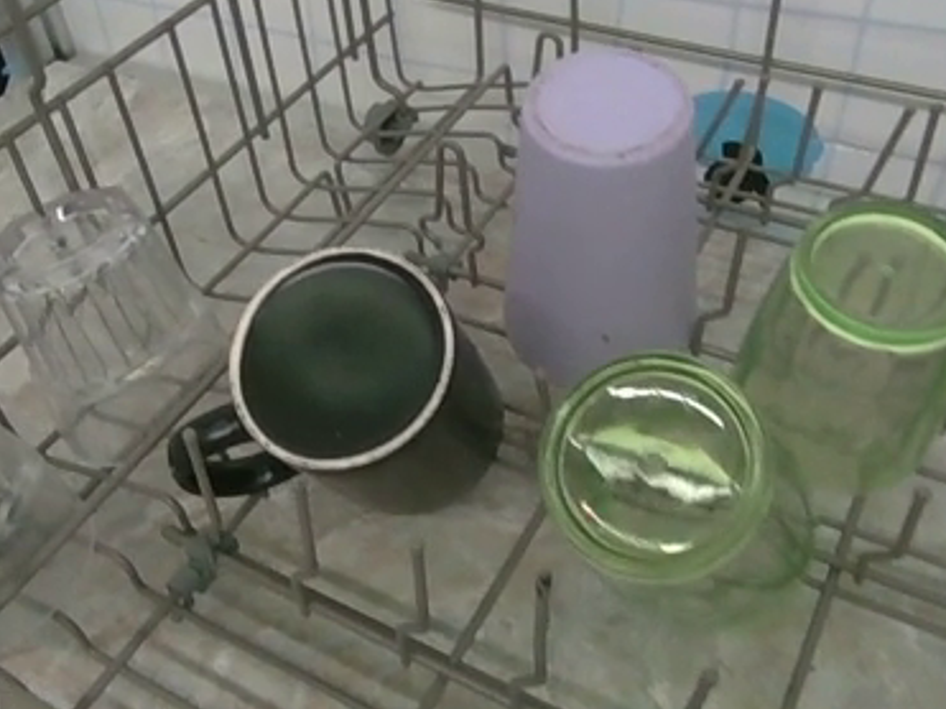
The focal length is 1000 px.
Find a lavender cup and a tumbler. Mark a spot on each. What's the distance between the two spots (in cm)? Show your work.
Lavender cup: at (603, 212), depth: about 34.9 cm
Tumbler: at (659, 467), depth: about 25.6 cm
Difference in the image plane: about 7.6 cm
Depth difference = 34.9 - 25.6 = 9.3 cm
Distance = sqrt(difference in the image plane^2 + depth difference^2) = sqrt(7.6^2 + 9.3^2) = 12.0 cm
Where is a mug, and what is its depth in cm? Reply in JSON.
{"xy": [350, 378], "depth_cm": 33.6}
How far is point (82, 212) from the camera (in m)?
0.401
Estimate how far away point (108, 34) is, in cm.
80.0
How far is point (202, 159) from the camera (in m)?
0.661
